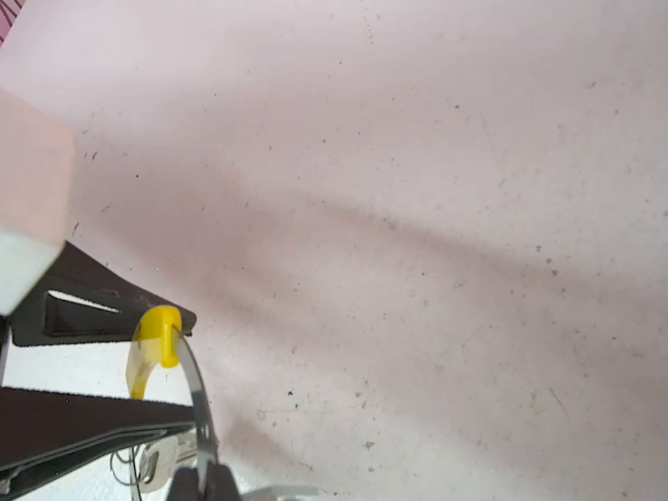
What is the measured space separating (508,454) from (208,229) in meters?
0.19

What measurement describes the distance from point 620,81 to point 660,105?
0.060 ft

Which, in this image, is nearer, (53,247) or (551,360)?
(53,247)

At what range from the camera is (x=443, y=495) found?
8.50 inches

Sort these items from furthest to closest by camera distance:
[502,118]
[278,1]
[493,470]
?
[278,1] → [502,118] → [493,470]

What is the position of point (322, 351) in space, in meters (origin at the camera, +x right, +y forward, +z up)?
(-0.009, 0.249, -0.048)

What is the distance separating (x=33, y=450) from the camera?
0.381 feet

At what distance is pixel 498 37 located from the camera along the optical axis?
0.900ft

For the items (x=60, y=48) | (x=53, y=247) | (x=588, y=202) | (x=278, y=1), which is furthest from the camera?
(x=60, y=48)

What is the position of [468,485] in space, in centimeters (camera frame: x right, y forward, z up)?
(4.9, 21.4, -8.7)

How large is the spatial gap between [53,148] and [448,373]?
0.637 feet

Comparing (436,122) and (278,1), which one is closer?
(436,122)

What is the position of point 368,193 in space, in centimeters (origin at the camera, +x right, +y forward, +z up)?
(1.5, 26.9, 2.9)

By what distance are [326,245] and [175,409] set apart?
0.440 ft

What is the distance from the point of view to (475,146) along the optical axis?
0.849 feet

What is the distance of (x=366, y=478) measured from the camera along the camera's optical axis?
8.87 inches

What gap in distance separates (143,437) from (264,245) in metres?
0.14

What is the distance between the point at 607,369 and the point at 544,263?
0.140 ft

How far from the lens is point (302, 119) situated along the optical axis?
0.30m

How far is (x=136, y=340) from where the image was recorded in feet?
0.49

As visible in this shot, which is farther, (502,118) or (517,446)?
(502,118)

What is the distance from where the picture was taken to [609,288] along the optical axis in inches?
8.80

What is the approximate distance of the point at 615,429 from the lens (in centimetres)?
20.9
